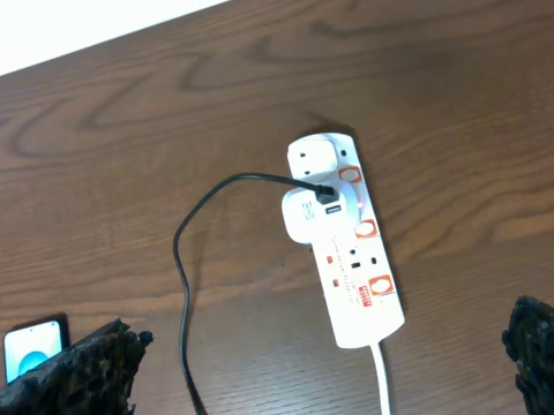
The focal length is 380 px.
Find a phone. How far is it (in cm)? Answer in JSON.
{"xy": [36, 339], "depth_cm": 41.0}
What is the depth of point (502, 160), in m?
0.377
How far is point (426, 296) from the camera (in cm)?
36.3
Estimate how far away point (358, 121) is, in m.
0.408
